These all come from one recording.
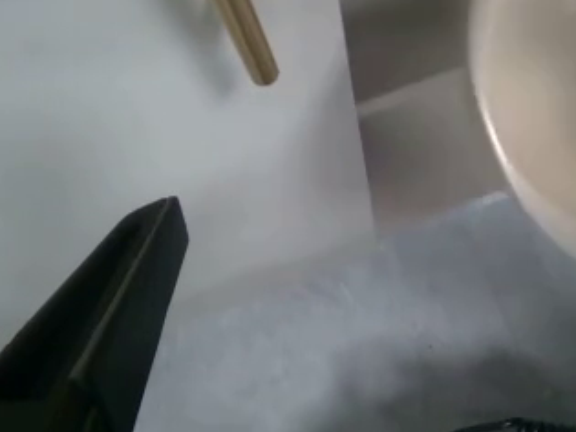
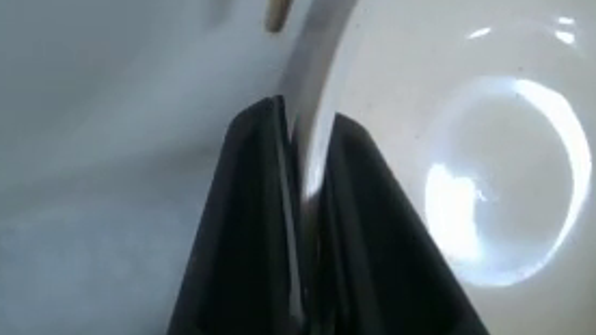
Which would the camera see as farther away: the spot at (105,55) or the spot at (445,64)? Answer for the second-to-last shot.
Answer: the spot at (445,64)
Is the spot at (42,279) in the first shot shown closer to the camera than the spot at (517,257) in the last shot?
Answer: no
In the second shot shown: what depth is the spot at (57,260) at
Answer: 80.9 cm
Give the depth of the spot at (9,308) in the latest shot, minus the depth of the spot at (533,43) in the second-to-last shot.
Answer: 54.6 cm
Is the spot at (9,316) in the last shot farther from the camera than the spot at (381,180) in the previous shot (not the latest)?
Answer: yes
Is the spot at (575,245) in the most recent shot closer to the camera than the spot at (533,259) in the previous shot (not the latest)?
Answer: yes
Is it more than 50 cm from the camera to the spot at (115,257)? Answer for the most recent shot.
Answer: yes
